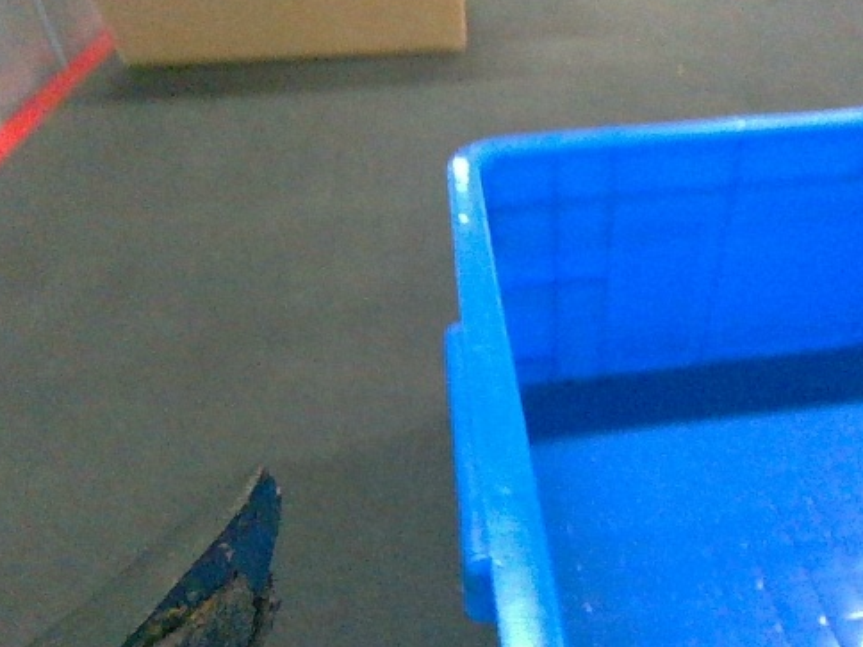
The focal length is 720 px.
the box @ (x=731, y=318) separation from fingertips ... 35.0 centimeters
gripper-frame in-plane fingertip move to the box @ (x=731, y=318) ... right: 11.9 centimeters; down: 13.8 centimeters
